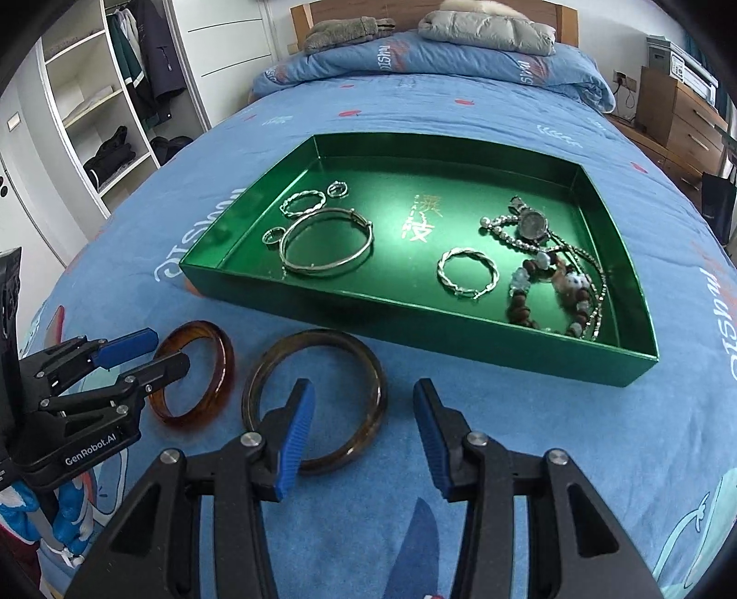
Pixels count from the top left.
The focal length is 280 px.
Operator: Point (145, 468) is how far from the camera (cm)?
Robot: 12.1 cm.
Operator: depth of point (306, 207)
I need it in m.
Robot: 0.236 m.
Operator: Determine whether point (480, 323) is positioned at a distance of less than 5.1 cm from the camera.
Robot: Nope.
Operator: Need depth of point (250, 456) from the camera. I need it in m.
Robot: 0.067 m.
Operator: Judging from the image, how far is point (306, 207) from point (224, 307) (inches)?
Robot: 4.5 in.
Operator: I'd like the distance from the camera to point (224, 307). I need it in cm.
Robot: 18.2 cm.
